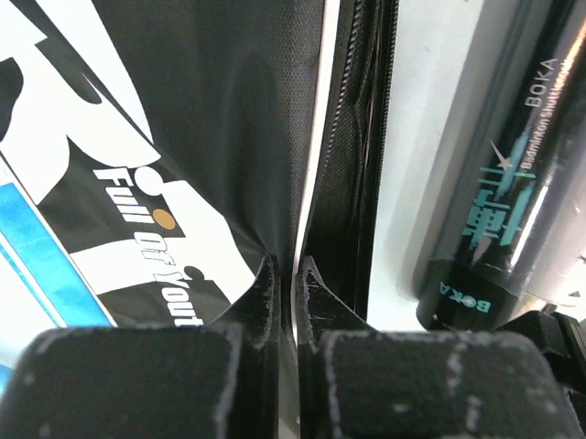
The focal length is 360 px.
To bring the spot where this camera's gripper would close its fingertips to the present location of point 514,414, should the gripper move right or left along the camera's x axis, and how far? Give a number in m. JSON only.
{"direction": "right", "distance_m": 0.020}

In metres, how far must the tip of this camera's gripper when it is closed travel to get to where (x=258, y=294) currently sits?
0.048

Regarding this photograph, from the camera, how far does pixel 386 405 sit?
1.20 inches

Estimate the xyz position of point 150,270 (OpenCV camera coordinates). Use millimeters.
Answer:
(-84, 28, 205)

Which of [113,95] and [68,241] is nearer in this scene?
[113,95]

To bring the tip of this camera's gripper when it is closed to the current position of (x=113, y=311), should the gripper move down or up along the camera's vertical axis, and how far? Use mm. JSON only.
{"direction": "down", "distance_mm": 36}

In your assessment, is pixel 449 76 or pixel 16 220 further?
pixel 449 76

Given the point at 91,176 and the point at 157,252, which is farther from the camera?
the point at 157,252

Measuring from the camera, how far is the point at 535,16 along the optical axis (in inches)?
8.51

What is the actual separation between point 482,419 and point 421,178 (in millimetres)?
254

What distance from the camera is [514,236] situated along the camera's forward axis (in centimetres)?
23.5

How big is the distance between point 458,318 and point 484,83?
17.0cm

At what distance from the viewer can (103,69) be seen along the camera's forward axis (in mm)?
160

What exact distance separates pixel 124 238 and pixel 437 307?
8.81 inches

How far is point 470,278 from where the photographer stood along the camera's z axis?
9.92 inches

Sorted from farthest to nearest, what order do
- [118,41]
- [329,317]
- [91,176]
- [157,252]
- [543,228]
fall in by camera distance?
[543,228], [157,252], [91,176], [118,41], [329,317]

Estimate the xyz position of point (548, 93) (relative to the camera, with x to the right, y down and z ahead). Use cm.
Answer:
(15.0, -7.7, 21.1)

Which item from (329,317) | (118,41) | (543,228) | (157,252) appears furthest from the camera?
(543,228)

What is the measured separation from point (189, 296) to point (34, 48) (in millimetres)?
143

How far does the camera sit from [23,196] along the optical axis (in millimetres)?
180

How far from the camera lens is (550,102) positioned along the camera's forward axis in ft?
0.695

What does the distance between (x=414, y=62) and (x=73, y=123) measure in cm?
20.0

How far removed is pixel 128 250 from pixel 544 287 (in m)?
0.297

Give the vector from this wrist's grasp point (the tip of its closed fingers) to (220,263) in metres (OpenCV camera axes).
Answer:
(-0.042, 0.006, 0.057)

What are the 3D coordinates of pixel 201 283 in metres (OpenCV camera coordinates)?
(-0.056, 0.036, 0.211)

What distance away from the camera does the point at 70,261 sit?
19.6 cm

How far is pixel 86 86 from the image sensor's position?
0.532ft
